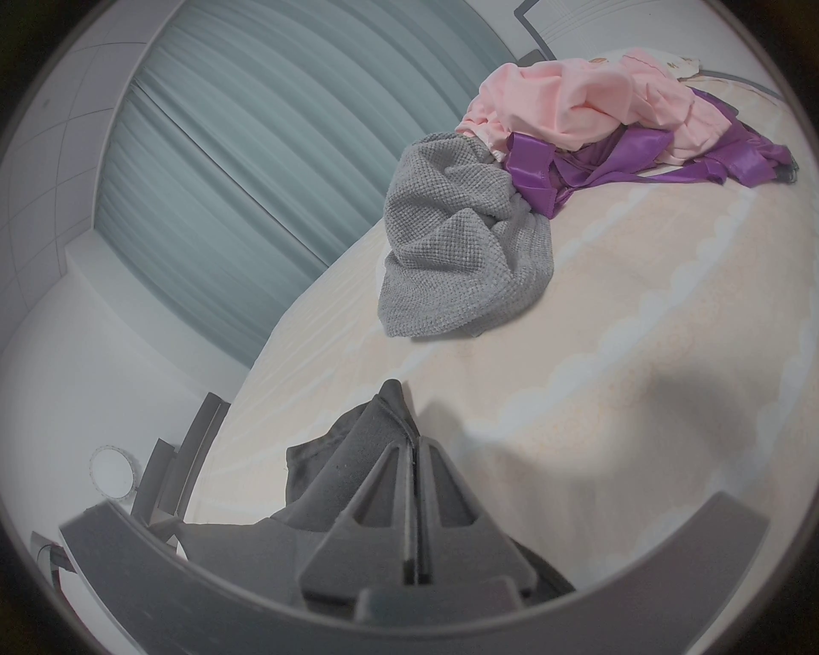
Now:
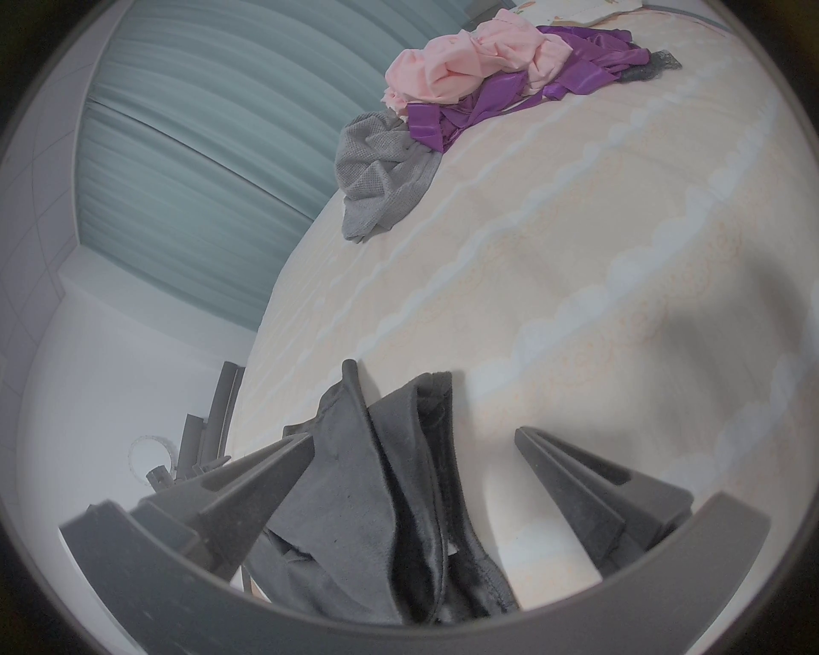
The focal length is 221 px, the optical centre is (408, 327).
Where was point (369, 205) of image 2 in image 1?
[444, 285]
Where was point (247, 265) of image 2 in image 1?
[251, 298]
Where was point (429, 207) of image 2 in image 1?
[580, 322]
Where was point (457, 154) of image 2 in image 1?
[589, 227]
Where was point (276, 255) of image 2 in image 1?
[283, 295]
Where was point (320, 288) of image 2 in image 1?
[328, 388]
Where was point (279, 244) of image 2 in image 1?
[288, 284]
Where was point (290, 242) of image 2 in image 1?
[299, 284]
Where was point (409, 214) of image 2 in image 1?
[525, 321]
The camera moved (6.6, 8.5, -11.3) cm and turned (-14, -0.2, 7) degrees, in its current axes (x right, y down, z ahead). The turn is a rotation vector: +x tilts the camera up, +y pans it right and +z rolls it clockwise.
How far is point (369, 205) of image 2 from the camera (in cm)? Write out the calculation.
Match in image 1: (444, 285)
Lens distortion: too large to triangulate
Depth ≈ 24.8 cm
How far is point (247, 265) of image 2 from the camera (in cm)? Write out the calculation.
Match in image 1: (251, 298)
Lens distortion: too large to triangulate
Depth ≈ 163.9 cm
